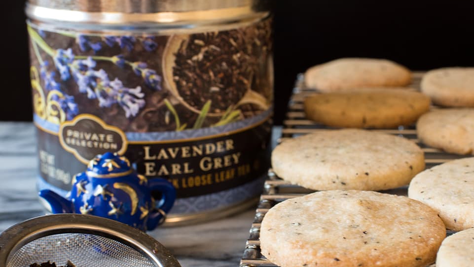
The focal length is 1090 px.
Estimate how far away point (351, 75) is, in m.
0.530
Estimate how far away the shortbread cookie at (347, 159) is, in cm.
41.1
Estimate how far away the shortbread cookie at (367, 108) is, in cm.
48.0
